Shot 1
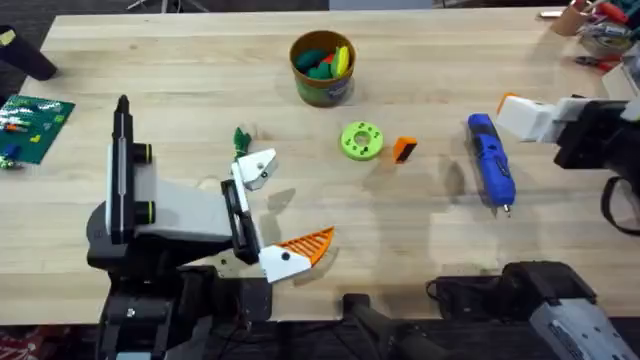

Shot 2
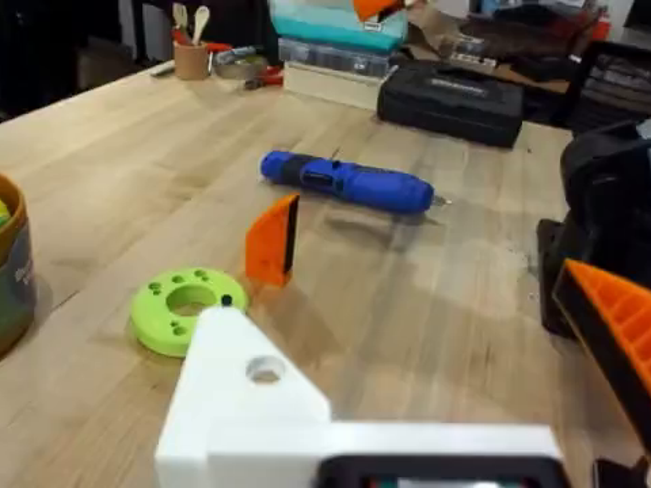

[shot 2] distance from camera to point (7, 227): 31.5 centimeters.
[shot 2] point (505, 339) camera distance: 42.1 centimeters.
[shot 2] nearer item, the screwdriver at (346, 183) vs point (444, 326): Point (444, 326).
